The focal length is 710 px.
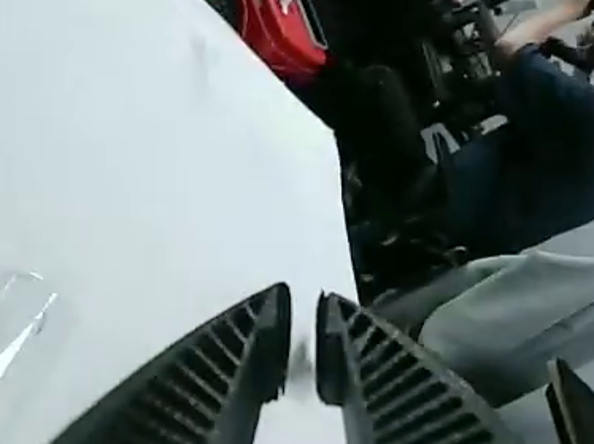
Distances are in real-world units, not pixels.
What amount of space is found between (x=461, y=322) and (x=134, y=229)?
1.032 meters

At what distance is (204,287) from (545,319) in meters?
0.999

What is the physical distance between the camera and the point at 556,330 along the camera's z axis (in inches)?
49.96

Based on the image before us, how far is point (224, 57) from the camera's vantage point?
55.3 centimetres

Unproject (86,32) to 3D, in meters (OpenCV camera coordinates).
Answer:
(-0.115, -0.104, 0.401)

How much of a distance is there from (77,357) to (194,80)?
244mm

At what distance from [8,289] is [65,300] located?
1.15 inches

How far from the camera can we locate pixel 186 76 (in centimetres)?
48.6

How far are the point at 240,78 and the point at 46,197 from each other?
268 millimetres

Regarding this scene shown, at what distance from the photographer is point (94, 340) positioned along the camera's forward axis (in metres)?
0.317

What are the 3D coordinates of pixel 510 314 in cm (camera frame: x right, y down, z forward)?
(38.6, 16.8, 127.6)

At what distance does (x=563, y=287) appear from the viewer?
1.252 m

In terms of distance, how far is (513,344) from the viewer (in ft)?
4.210

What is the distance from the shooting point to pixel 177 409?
0.326ft

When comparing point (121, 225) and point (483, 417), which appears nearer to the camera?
point (483, 417)

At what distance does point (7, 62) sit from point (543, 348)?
1153 millimetres

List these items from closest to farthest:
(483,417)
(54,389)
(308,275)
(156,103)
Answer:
(483,417) → (54,389) → (156,103) → (308,275)

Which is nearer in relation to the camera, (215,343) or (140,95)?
(215,343)

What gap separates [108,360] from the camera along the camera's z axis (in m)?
0.320

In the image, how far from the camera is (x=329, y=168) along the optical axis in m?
0.662

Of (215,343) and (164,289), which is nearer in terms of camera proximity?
(215,343)

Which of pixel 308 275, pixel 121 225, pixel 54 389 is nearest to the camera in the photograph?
pixel 54 389

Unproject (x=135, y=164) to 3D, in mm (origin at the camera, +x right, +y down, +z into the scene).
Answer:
(-87, -31, 394)
